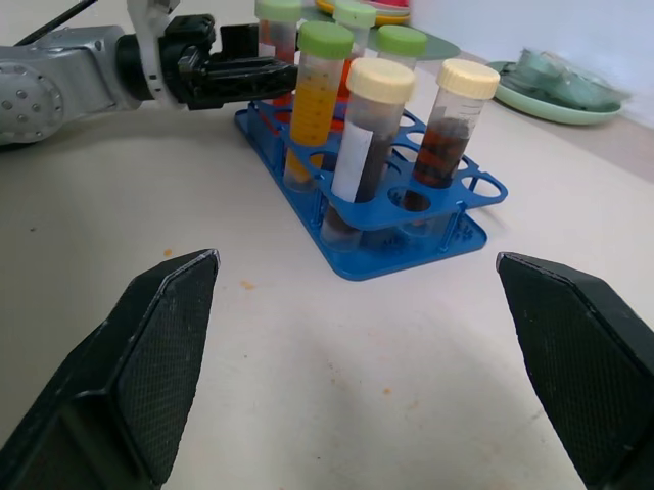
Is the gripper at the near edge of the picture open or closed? Wide open
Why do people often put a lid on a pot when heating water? A lid traps heat and steam, so the water boils sooner.
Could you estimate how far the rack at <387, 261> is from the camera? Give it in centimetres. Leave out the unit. 26.3
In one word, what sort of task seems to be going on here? Sorting
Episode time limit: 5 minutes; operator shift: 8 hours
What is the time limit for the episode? The episode time limit is 5 minutes.
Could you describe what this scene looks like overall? A blue rack holding capped plastic tubes stands on a pale tabletop, with another robot arm's gripper reaching in beside it from the left. Some plates and a crumpled plastic bag sit in the background. Two black gripper fingers frame the near edge of the view.
